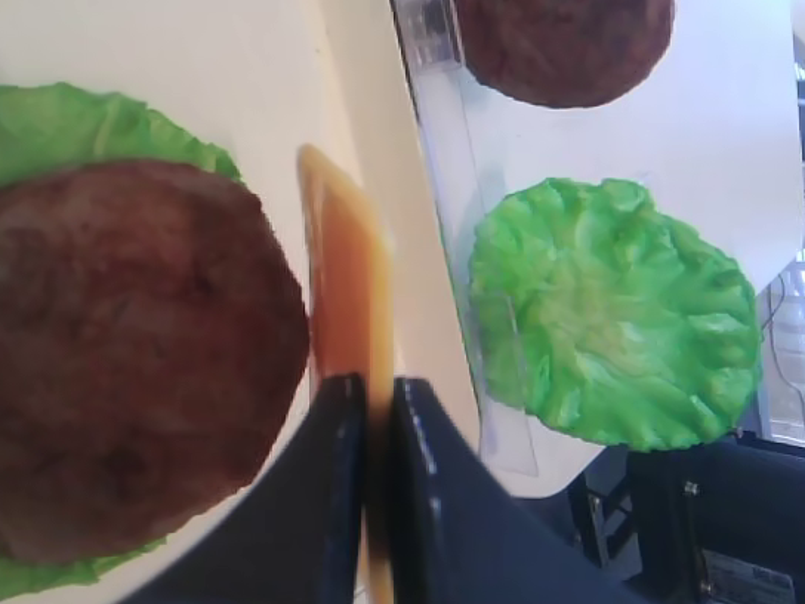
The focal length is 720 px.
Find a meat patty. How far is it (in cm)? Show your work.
Location: (101, 332)
Endpoints: (39, 178), (170, 532)
Apparent size = √((170 − 39)² + (532 − 178)²) = 377 px
Physical size ≈ 8.6 cm
Distance from the camera = focal length × physical size / apparent size = 720 × 8.6 / 377 = 16.4 cm
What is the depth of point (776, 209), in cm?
53.1
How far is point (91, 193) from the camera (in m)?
0.157
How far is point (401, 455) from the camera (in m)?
0.095
